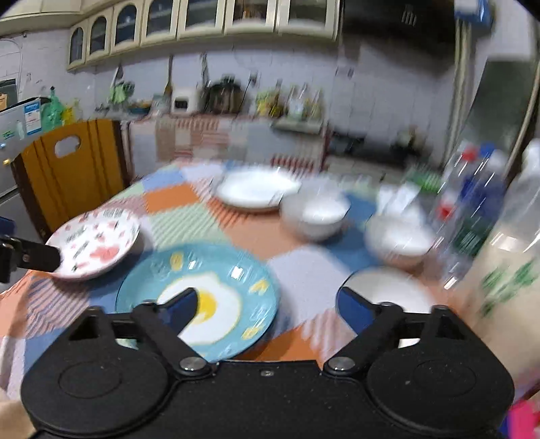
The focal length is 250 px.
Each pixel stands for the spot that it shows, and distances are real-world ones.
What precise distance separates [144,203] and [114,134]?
365 millimetres

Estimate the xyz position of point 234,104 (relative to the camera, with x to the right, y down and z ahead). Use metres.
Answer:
(-0.221, -0.890, 1.557)

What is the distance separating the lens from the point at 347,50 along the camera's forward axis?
1317 mm

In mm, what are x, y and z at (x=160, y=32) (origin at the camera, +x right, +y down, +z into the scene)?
(-742, -1419, 1222)

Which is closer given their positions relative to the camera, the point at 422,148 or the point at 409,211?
the point at 409,211

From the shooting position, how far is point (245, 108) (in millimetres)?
1702

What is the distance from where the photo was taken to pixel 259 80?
156.7 centimetres

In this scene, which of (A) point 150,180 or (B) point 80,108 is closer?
(A) point 150,180

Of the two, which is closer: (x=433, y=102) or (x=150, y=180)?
(x=150, y=180)

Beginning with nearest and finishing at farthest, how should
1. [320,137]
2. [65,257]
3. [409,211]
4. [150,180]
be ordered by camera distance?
1. [65,257]
2. [409,211]
3. [150,180]
4. [320,137]

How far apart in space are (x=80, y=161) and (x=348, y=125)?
163.1 centimetres

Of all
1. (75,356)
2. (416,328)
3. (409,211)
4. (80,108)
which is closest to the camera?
(75,356)

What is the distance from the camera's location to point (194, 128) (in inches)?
56.38

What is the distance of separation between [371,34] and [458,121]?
35.08 inches

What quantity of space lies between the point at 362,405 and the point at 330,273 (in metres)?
0.342

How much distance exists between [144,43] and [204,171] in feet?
4.964

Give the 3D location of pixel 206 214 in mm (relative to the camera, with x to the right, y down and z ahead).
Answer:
(-122, -41, 505)

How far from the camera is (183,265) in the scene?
350mm

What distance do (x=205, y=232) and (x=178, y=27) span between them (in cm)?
165.5

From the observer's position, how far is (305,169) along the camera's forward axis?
1.429 metres

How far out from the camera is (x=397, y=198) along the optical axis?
1.589ft

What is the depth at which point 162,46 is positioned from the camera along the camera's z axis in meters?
1.491

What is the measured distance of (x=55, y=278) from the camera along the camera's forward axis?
0.307m
